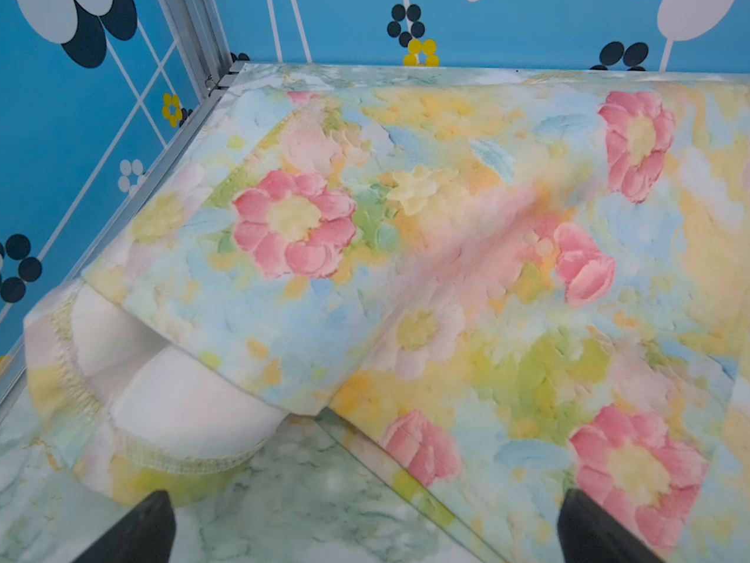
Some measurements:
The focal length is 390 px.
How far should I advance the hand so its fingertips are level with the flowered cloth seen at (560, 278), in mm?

Along the tool axis, the flowered cloth seen at (560, 278) sits beyond the tool tip by 117 mm.

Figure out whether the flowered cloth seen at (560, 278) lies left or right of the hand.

The flowered cloth seen at (560, 278) is positioned to the gripper's right.

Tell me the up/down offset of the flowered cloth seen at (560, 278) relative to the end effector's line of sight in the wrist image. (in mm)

The end-effector-frame vertical offset from the gripper line to the flowered cloth seen at (560, 278) comes out to 1 mm up.

